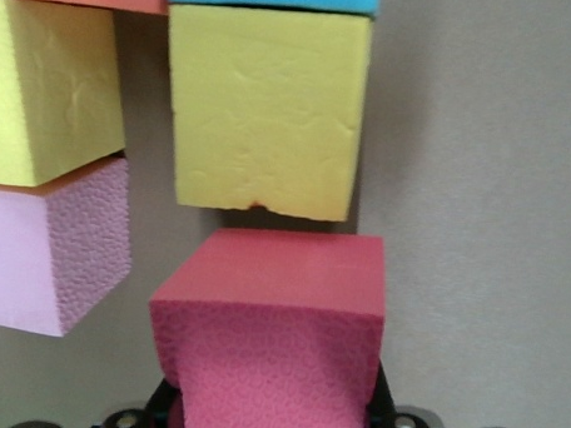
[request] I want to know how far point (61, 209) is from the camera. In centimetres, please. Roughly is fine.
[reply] about 18 centimetres
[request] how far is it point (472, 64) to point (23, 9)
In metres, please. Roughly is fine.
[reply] about 0.16 metres
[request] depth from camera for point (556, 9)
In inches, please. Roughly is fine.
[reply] about 7 inches
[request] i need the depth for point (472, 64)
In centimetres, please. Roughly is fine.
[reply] about 19 centimetres
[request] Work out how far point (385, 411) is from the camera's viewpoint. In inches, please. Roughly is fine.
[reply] about 5 inches
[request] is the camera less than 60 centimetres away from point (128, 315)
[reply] yes
